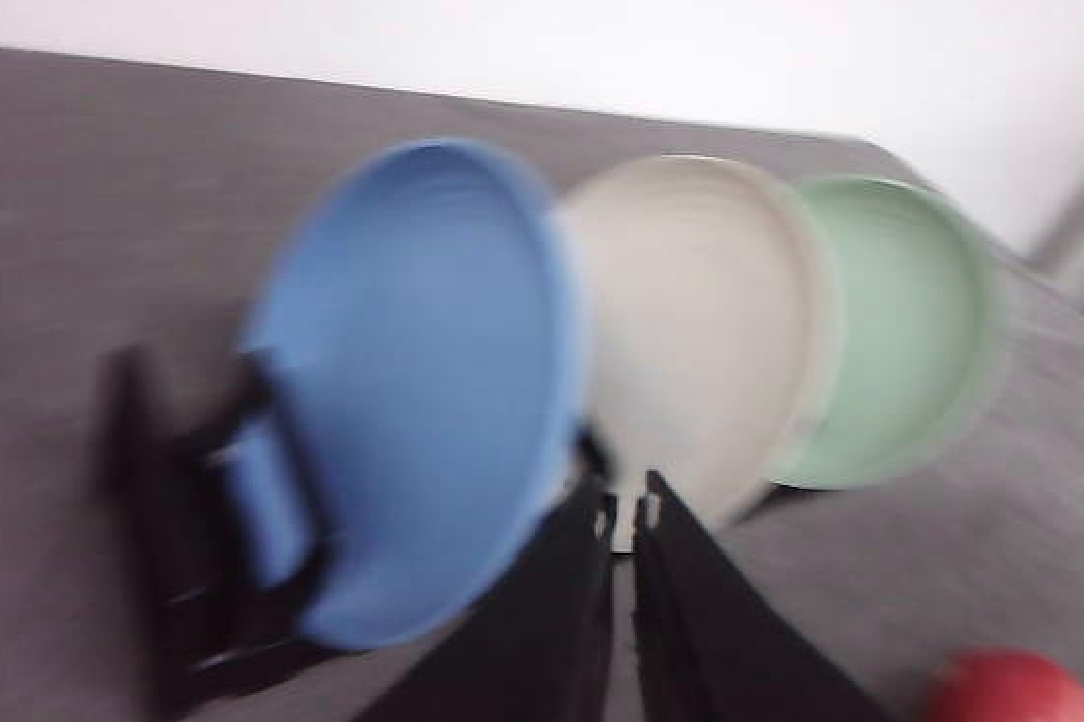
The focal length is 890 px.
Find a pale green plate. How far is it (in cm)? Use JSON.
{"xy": [918, 273], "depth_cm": 56.0}
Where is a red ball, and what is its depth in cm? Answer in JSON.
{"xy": [1000, 701], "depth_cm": 41.9}
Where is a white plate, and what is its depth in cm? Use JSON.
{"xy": [704, 267], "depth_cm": 47.0}
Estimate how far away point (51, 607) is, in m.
0.344
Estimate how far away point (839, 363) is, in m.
0.562
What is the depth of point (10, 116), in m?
0.563
